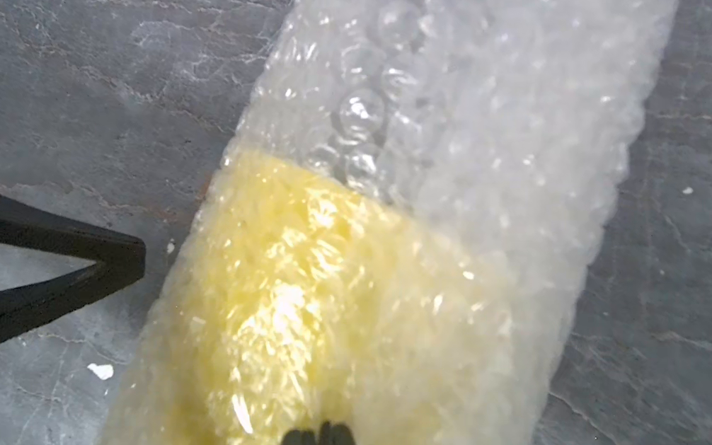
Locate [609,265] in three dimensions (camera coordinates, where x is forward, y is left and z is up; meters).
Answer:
(0.177, -0.088, -0.013)

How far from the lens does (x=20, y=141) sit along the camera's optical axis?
8.18 inches

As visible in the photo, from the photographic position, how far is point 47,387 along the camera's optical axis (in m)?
0.196

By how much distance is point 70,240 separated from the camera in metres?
0.149

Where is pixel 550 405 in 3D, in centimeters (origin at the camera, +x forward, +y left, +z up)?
(17.5, -6.6, -5.8)

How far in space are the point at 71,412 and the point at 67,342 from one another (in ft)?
0.085

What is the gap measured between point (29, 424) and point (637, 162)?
25.8 centimetres

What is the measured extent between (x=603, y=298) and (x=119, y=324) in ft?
0.610

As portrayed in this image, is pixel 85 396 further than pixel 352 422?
Yes

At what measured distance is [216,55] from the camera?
0.200 m

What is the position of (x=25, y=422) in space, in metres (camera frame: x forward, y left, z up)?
(0.196, 0.139, -0.078)

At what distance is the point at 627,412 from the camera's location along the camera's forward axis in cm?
17.3

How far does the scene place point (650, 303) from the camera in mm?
174

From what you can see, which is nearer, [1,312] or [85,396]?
[1,312]

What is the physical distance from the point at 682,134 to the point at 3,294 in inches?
9.43

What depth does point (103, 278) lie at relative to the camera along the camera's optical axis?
0.165 metres

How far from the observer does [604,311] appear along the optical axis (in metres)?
0.176

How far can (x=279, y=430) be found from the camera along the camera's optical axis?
0.127m

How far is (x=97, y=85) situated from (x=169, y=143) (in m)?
0.047

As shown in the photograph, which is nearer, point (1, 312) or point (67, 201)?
point (1, 312)

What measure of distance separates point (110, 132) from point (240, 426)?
140 millimetres
